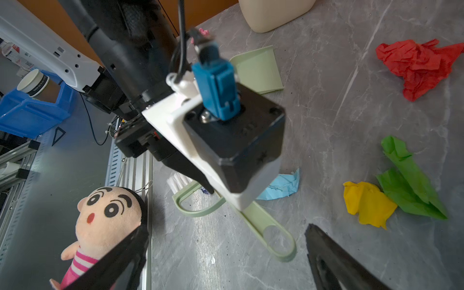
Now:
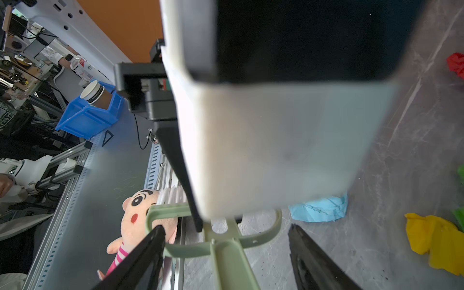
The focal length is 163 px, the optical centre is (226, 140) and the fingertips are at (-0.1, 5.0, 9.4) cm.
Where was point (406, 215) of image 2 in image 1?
[344, 184]
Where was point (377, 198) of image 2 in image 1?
[323, 172]
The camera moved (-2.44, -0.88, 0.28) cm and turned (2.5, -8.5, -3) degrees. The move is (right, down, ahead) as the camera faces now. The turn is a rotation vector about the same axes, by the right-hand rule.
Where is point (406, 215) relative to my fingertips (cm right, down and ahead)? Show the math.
Same point in image 1: (344, 184)
Lens distortion: small
Without the rotation = (344, 184) rotated by (-2.5, 8.5, 3) degrees = (385, 206)
Shift in x = 385 - 406 = -21 px
Pixels from centre = 385 - 226 = 159 px
Depth = (focal length * move right - pixels from centre * move ahead) / shift = (163 * (-2.44) - 159 * 0.28) / (-21) = (-397.72 - 44.52) / (-21) = -442.24 / (-21) = 21.1 cm
Right of the camera ≈ 23.3 cm
Down from the camera ≈ 9.1 cm
Offset = (right, down, depth) - fingertips = (23.3, 9.1, 21.1) - (-0.1, 5.0, 9.4) = (23.4, 4.1, 11.7) cm
Between the fingers? no
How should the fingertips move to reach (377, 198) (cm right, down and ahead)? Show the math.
Same point in image 1: (323, 172)
Lens distortion: small
Without the rotation = (323, 172) rotated by (-2.5, 8.5, 3) degrees = (358, 190)
Shift in x = 358 - 377 = -19 px
Pixels from centre = 358 - 226 = 132 px
Depth = (focal length * move right - pixels from centre * move ahead) / shift = (163 * (-2.44) - 132 * 0.28) / (-19) = (-397.72 - 36.96) / (-19) = -434.68 / (-19) = 22.9 cm
Right of the camera ≈ 21.3 cm
Down from the camera ≈ 7.7 cm
Offset = (right, down, depth) - fingertips = (21.3, 7.7, 22.9) - (-0.1, 5.0, 9.4) = (21.4, 2.7, 13.5) cm
Between the fingers? no
